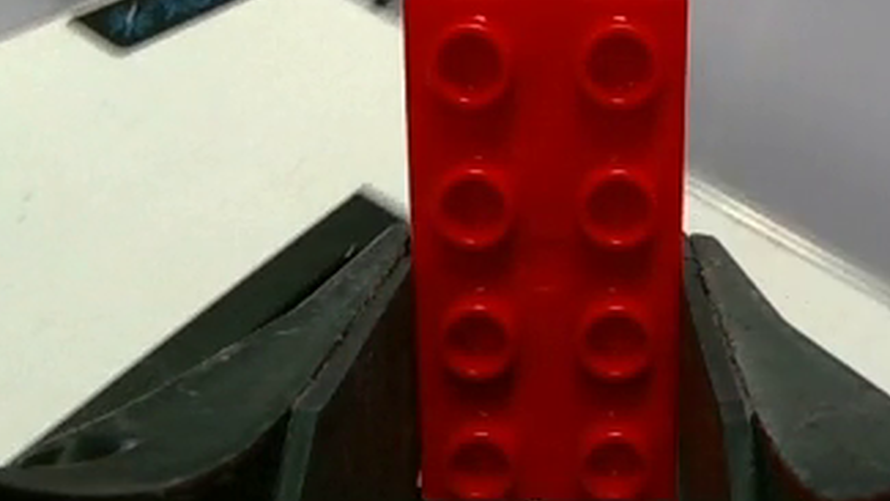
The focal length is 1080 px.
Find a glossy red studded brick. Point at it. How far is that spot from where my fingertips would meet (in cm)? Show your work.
Where the fingertips would meet: at (554, 257), depth ≈ 14.9 cm
Glossy red studded brick: at (543, 78), depth ≈ 12.0 cm
Forward = object depth - fingertip depth = 12.0 - 14.9 = -2.9 cm
Right of the fingertips ≈ 0.0 cm
Down from the fingertips ≈ -2.3 cm
Total distance = sqrt(forward^2 + right^2 + down^2) = sqrt((-2.9)^2 + 0.0^2 + (-2.3)^2) = 3.7 cm
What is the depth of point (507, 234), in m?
0.123
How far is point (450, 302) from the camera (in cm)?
12.6
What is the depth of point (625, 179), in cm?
12.1
